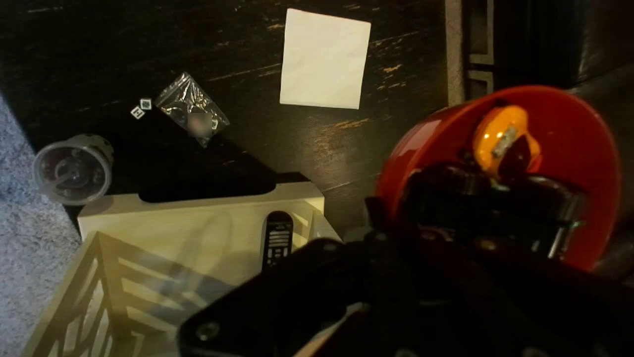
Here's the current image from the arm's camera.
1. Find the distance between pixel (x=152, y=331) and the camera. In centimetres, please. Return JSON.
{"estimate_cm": 72.6}
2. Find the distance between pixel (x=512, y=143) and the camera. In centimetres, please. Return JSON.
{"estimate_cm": 17.4}
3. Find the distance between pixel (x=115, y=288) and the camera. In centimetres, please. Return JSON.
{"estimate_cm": 66.9}
